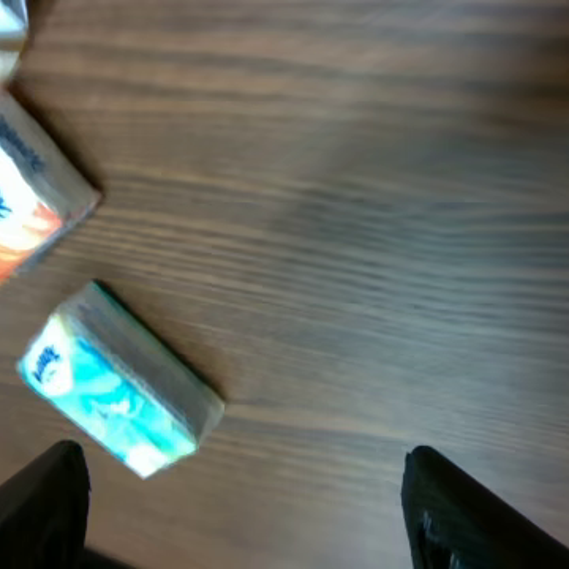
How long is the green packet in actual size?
roughly 7.2 centimeters
